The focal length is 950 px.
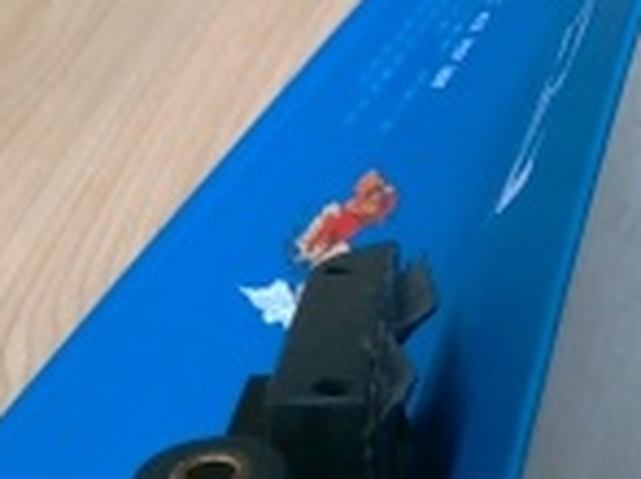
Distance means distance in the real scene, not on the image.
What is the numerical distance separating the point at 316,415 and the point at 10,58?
26.2cm

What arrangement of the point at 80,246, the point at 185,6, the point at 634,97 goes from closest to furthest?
the point at 634,97 < the point at 80,246 < the point at 185,6

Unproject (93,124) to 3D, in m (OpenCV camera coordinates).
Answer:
(-0.062, -0.031, 0.282)

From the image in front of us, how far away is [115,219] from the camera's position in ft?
0.842

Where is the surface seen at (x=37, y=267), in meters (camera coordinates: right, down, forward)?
(-0.072, 0.008, 0.258)

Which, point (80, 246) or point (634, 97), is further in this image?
point (80, 246)

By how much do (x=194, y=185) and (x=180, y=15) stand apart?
66 mm

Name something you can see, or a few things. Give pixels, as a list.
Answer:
- blue cover (494, 89)

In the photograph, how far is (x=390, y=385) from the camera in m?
0.090

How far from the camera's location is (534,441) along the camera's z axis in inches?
3.06

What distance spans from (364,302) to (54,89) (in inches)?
8.62

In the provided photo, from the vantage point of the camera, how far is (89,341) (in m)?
0.231

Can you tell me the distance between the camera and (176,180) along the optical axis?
10.05 inches

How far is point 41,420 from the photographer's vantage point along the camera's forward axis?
0.223 metres

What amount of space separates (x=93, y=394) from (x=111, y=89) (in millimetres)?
103

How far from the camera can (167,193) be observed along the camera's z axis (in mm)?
254

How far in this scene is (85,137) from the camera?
280 mm
